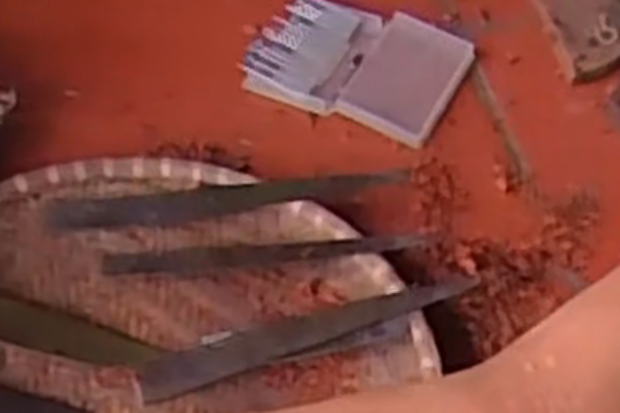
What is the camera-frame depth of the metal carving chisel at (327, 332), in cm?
62.4
